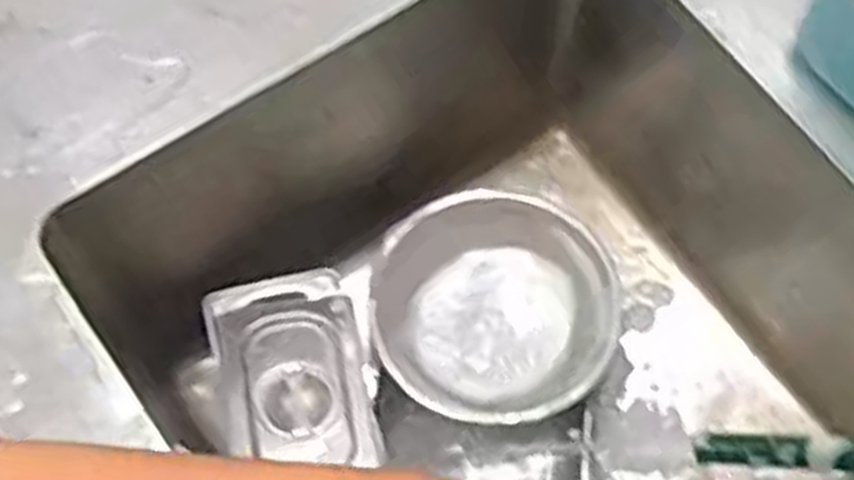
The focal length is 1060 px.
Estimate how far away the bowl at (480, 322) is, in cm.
92.1
